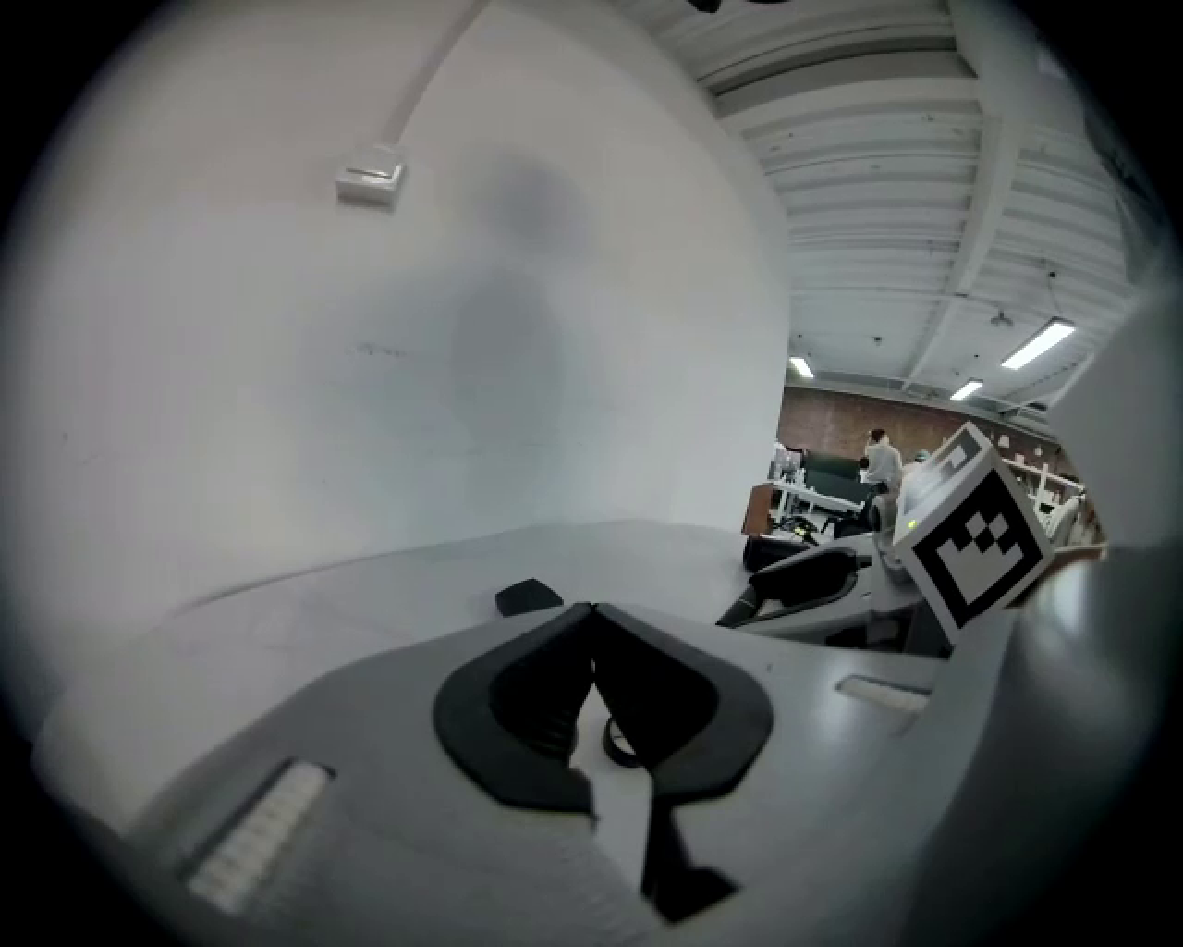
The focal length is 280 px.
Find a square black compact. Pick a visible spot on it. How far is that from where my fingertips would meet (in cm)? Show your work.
Where the fingertips would meet: at (608, 604), depth ~ 11.0 cm
Square black compact: at (529, 596), depth ~ 32.9 cm
Forward = object depth - fingertip depth = 32.9 - 11.0 = 21.9 cm
Right of the fingertips ~ -8.3 cm
Down from the fingertips ~ 9.8 cm
Total distance = sqrt(forward**2 + right**2 + down**2) = sqrt(21.9**2 + (-8.3)**2 + 9.8**2) = 25.4 cm
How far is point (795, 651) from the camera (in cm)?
6.1
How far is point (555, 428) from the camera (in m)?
0.539
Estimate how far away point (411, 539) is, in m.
0.411
